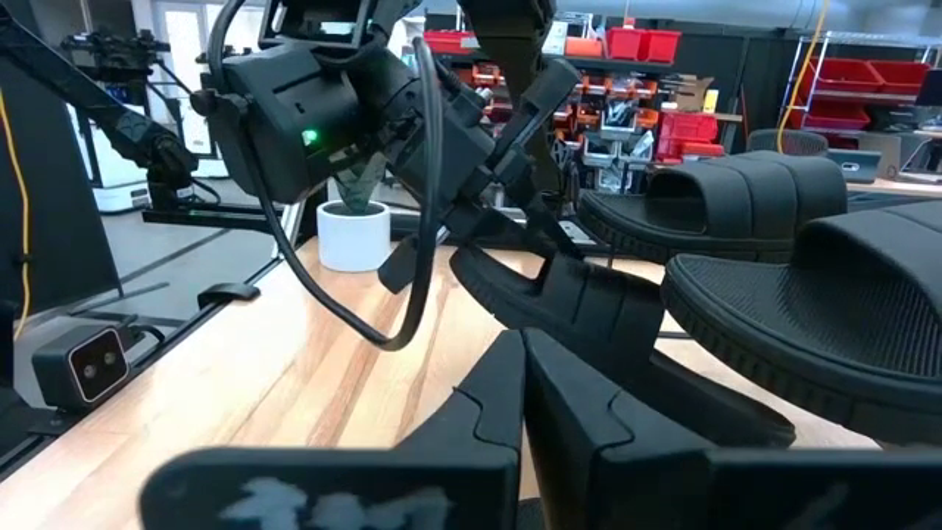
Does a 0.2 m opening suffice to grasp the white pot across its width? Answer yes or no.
Yes

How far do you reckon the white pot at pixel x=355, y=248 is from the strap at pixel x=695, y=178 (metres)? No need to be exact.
0.44

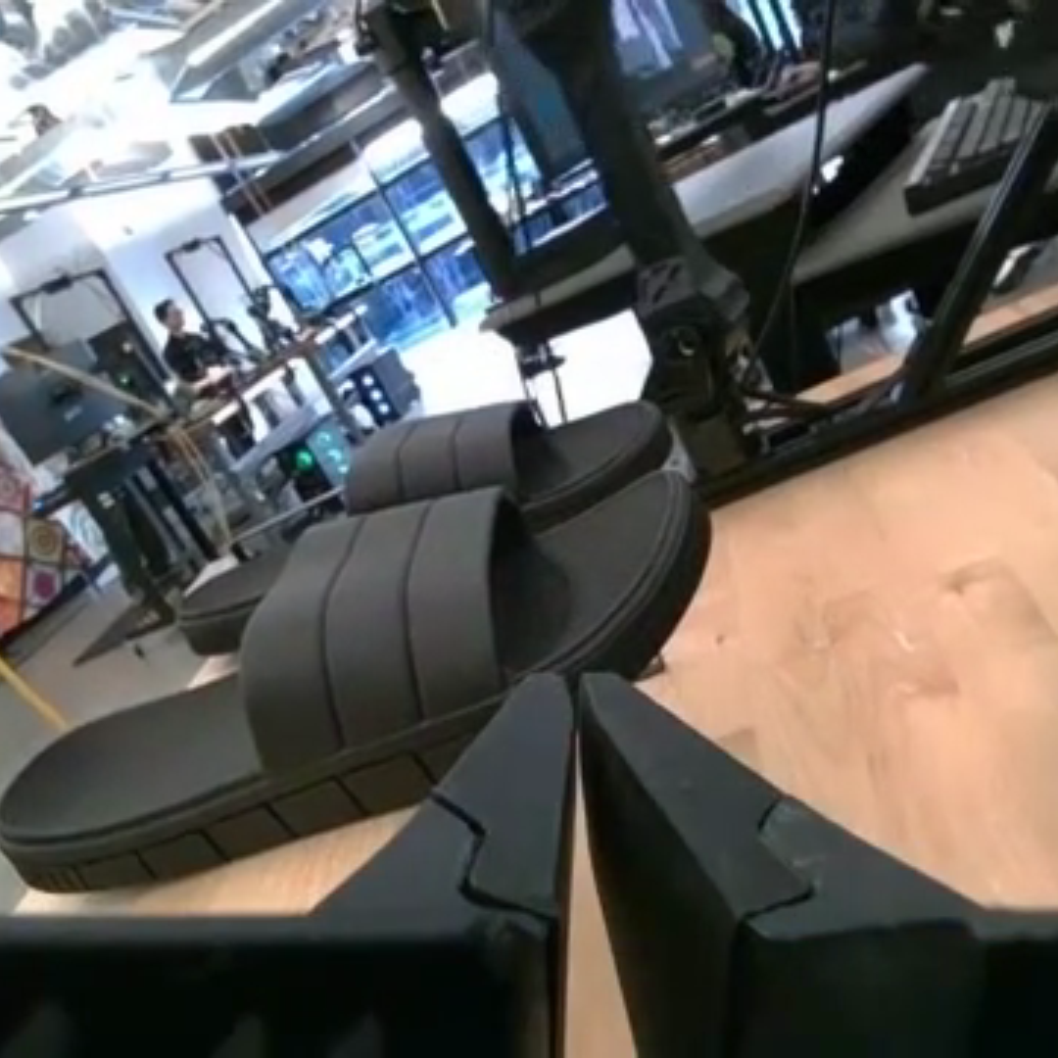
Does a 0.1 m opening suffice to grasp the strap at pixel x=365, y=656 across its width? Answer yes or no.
Yes

